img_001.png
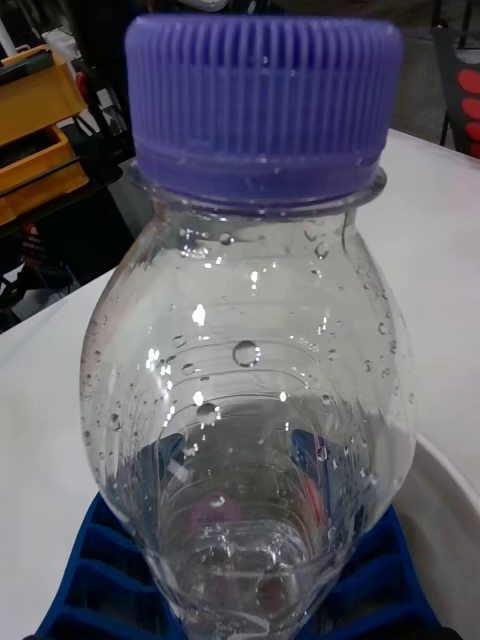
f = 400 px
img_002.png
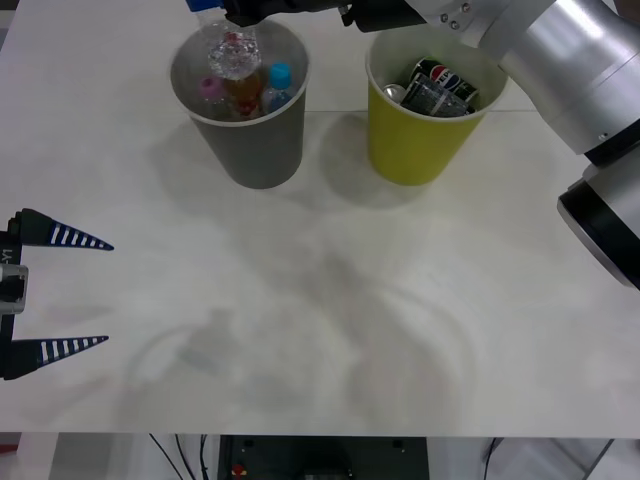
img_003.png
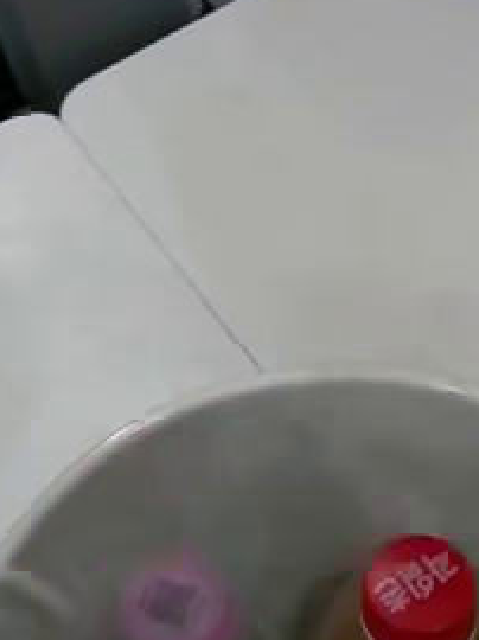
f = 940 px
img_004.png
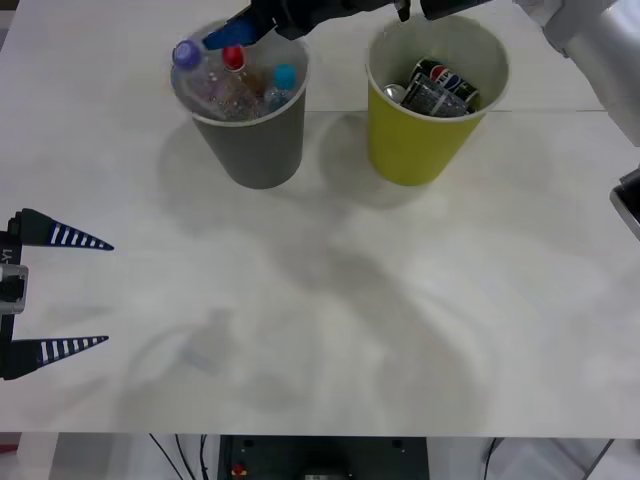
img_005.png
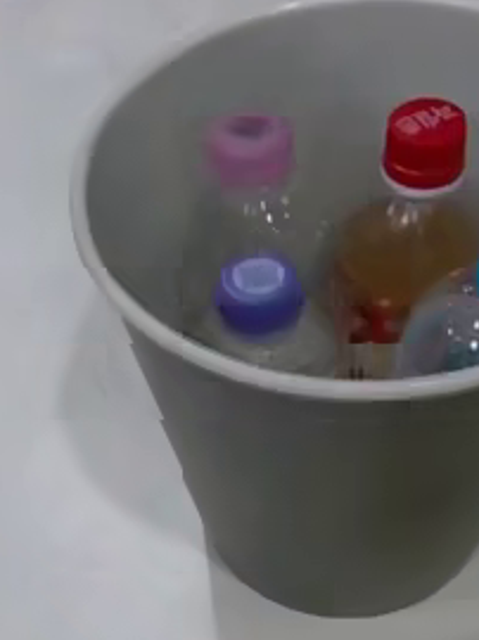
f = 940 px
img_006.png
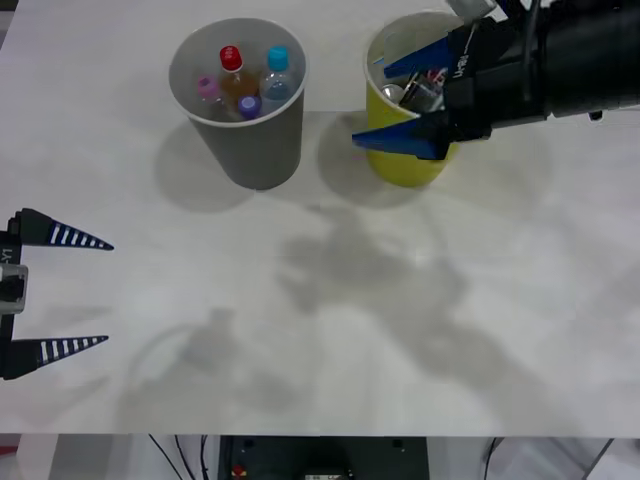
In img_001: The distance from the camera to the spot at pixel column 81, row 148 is 110 cm.
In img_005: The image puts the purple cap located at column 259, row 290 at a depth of 34 cm.
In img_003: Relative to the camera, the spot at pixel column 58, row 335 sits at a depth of 63 cm.
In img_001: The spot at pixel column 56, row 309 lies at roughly 72 cm from the camera.
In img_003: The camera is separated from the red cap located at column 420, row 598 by 25 cm.
